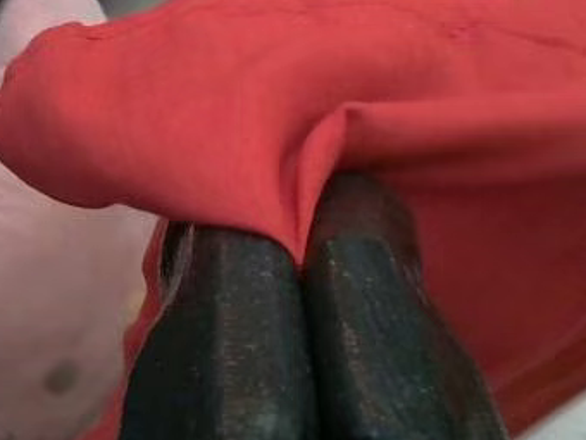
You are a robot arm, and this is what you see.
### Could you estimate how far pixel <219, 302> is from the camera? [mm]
62 millimeters

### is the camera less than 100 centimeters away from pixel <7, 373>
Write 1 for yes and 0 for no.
1

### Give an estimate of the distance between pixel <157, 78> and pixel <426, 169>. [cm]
3.7 centimeters

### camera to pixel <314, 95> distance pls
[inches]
3.3 inches

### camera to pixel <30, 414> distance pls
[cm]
63.1 centimeters

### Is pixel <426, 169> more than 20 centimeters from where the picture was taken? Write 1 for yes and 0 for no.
0

